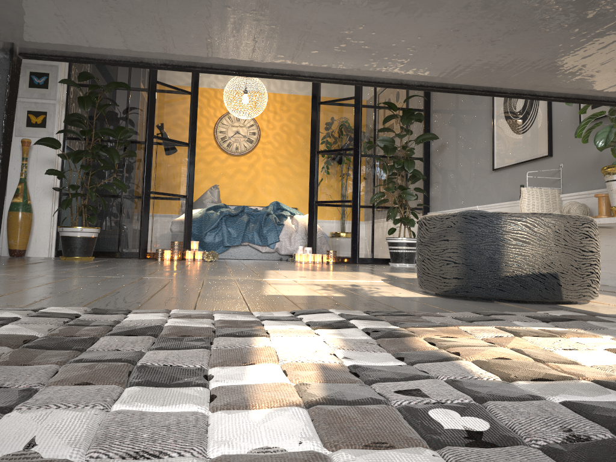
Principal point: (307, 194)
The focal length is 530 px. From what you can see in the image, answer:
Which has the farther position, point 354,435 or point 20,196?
point 20,196

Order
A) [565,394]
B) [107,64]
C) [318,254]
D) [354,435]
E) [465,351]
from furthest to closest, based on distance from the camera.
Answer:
[318,254]
[465,351]
[107,64]
[565,394]
[354,435]

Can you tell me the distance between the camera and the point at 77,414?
20.4 inches

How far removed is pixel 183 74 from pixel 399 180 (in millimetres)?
2638

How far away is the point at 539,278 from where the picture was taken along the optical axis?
1918 mm

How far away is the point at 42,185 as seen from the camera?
17.3 feet

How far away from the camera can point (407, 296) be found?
213 cm

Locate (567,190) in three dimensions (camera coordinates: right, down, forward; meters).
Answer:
(1.81, -0.03, 3.71)

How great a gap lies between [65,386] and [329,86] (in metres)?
5.46

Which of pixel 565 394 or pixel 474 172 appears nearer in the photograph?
pixel 565 394

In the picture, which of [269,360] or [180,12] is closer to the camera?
[180,12]

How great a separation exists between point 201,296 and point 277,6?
1.49 meters

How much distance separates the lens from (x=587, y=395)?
66 cm

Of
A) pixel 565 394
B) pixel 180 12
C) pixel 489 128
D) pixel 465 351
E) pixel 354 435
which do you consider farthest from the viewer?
pixel 489 128

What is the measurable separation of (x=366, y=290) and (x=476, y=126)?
126 inches

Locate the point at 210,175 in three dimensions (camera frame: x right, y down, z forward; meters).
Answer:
(-1.52, -0.29, 8.34)

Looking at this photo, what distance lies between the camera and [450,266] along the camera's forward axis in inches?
81.0

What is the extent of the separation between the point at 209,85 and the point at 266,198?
2019 mm

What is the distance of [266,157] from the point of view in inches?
335

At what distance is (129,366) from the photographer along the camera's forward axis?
73 cm

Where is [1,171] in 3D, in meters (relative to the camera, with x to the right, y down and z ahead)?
(-0.41, -0.03, 0.71)

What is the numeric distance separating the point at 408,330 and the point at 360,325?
0.34 feet

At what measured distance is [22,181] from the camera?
5.02 meters
